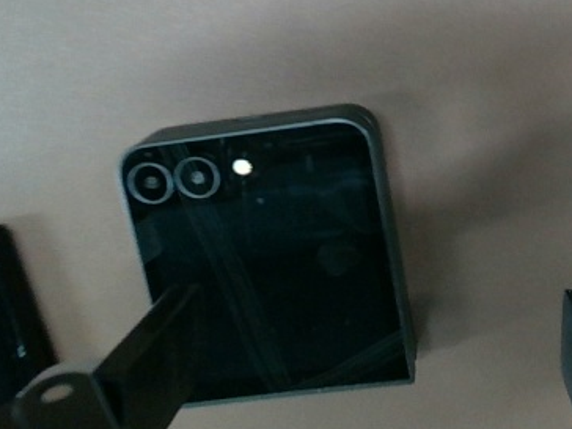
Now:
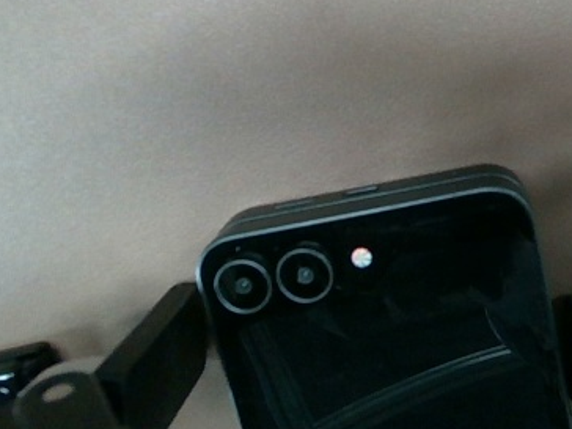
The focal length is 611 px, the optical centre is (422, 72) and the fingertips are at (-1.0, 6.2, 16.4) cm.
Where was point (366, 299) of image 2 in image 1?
[244, 198]
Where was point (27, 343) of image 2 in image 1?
out of view
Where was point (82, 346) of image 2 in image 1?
[31, 228]
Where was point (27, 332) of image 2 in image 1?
out of view
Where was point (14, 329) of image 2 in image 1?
out of view
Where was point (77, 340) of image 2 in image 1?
[28, 223]
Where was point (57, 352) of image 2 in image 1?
[9, 232]
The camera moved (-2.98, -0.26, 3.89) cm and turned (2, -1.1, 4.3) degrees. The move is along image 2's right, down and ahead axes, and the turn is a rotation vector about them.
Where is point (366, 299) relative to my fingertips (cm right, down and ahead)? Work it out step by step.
Match in image 1: (244, 198)
Lens distortion: small
With the camera's turn undone = (244, 198) rotated by (-2, 1.1, -4.3) degrees = (266, 232)
Disparity in x = 266 − 366 = -100 px
Pixels from centre = 266 − 422 = -156 px
Depth = (focal length × move right − pixels from centre × move ahead) / disparity = (611 × (-2.98) − (-156) × 3.89) / (-100) = (-1820.78 − (-606.84)) / (-100) = -1213.94 / (-100) = 12.1 cm
Right of the camera = (x − centre x) × depth / focal length = (366 − 422) × 12.1 / 611 = -1.1 cm
Down from the camera = (y − centre y) × depth / focal length = (299 − 72) × 12.1 / 611 = 4.5 cm
Offset = (right, down, depth) − fingertips = (-1.1, 4.5, 12.1) − (-1.0, 6.2, 16.4) = (-0.1, -1.7, -4.3) cm
Between the fingers? no
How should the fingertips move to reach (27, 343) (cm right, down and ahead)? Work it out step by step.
Match in image 1: out of view, so can't triangulate
Depth by eye ≈ 14.5 cm
Right of the camera = (x − centre x) × depth / focal length = (27 − 422) × 14.5 / 611 = -9.4 cm
Down from the camera = (y − centre y) × depth / focal length = (343 − 72) × 14.5 / 611 = 6.4 cm
Offset = (right, down, depth) − fingertips = (-9.4, 6.4, 14.5) − (-1.0, 6.2, 16.4) = (-8.4, 0.2, -1.9) cm
Between the fingers? no
